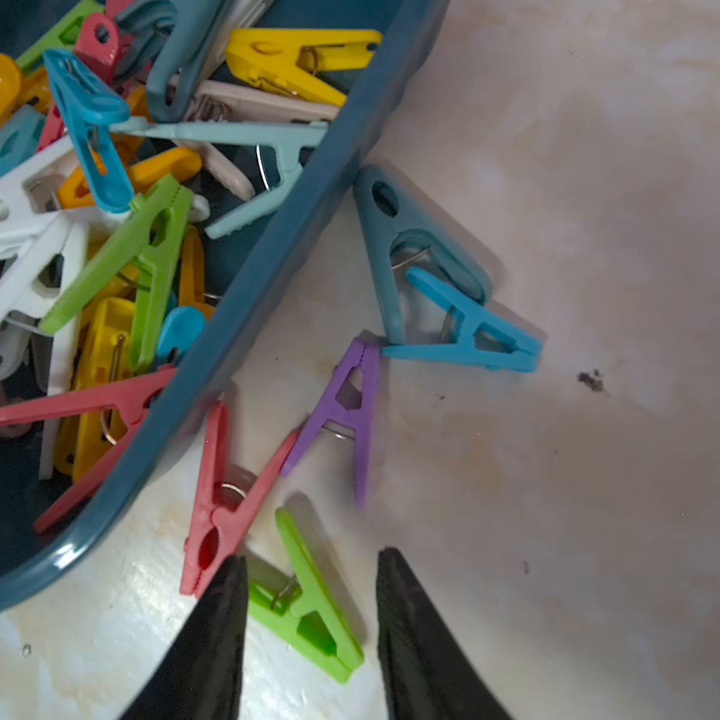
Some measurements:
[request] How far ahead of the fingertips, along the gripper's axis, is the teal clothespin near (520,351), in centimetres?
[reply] Along the gripper's pointing direction, the teal clothespin near (520,351) lies ahead of the fingertips by 5.5 centimetres.
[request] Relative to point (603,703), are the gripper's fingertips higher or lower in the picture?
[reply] In the picture, the gripper's fingertips appear higher than point (603,703).
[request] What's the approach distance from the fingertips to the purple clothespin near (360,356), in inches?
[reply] Counting only the direction the gripper points, the purple clothespin near (360,356) is ahead of the jaw tips by 2.2 inches.
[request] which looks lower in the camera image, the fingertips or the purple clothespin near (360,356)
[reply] The fingertips are lower in the camera image.
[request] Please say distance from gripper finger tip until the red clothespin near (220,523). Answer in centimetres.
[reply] The distance separating the red clothespin near (220,523) from the fingertips is 4.4 centimetres.
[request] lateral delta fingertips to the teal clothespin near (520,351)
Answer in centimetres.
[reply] Measured left/right from the fingertips, the teal clothespin near (520,351) sits 6.5 centimetres to the right.
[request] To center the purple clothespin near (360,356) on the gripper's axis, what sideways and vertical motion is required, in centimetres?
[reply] To center the purple clothespin near (360,356) on the tool axis, the gripper moves 1.4 centimetres to the right and 2.7 centimetres up.
